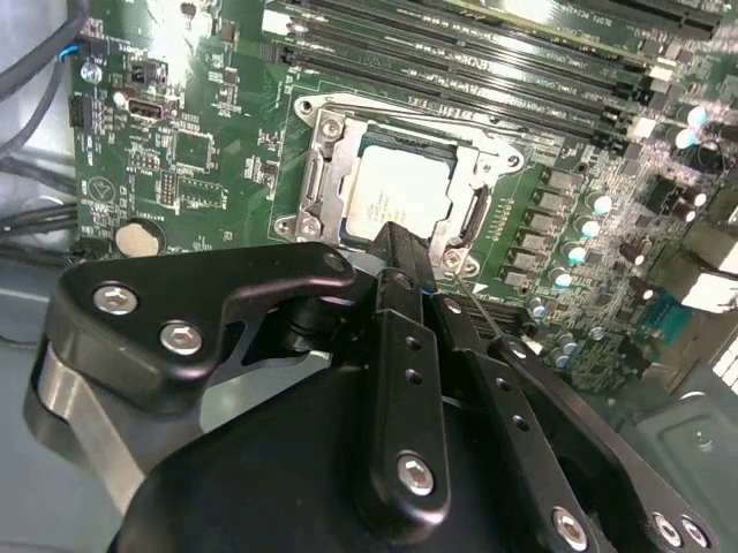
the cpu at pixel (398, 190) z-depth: 204 mm
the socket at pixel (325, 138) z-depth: 195 mm
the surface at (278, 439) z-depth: 66 mm
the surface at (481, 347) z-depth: 111 mm
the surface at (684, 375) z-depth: 229 mm
